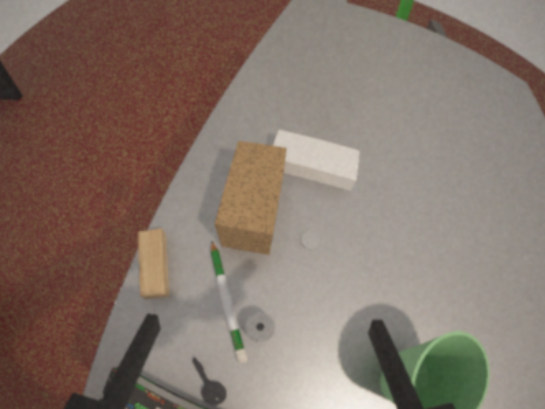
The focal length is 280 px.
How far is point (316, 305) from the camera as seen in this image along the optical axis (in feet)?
0.858

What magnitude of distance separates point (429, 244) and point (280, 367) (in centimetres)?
22.0

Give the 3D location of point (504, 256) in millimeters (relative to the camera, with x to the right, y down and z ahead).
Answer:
(327, 67, 296)

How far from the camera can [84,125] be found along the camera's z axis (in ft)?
4.781

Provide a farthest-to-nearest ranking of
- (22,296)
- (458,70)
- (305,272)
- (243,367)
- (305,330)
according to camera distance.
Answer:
(22,296), (458,70), (305,272), (305,330), (243,367)

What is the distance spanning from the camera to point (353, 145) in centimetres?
36.2

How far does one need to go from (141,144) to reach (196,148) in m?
1.230

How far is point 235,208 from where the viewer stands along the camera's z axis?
24.4cm

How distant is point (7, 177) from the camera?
1.257 metres

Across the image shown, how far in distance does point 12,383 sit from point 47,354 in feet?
1.039

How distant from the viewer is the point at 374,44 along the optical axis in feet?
1.688

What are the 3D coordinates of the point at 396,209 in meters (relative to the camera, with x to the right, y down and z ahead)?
(0.151, 0.005, 0.319)

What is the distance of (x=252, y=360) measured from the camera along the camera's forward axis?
23.3 centimetres

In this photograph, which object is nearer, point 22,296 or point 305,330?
point 305,330

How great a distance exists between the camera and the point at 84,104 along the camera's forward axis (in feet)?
5.097

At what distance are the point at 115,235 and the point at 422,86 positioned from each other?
125.9cm

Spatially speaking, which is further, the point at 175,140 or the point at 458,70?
the point at 175,140

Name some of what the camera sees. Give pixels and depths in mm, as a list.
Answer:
- box (252, 197): 250 mm
- gear (254, 322): 234 mm
- block (153, 264): 253 mm
- key (209, 386): 215 mm
- pencil (227, 305): 249 mm
- cup (448, 372): 198 mm
